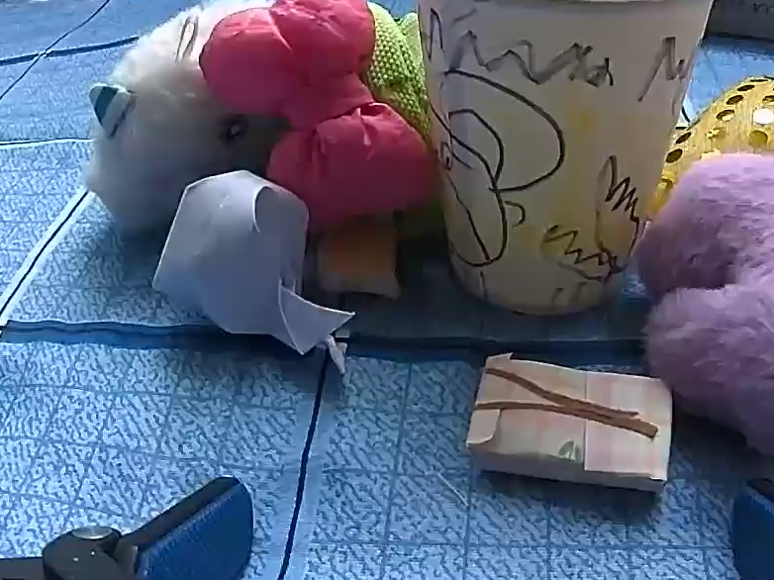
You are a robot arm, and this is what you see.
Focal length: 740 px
Input: When the grey fluffy toy is moved to the scribbled paper cup, does it go right or left in the photo?
Output: Right.
Input: Look at the grey fluffy toy: is the small folded packet to its left or its right in the photo?
Output: Right.
Input: in the photo, does the grey fluffy toy have to go down or up to get to the small folded packet?
Output: Down.
Input: With the small folded packet as the fixed target, is the scribbled paper cup moved down or up in the image?
Output: Down.
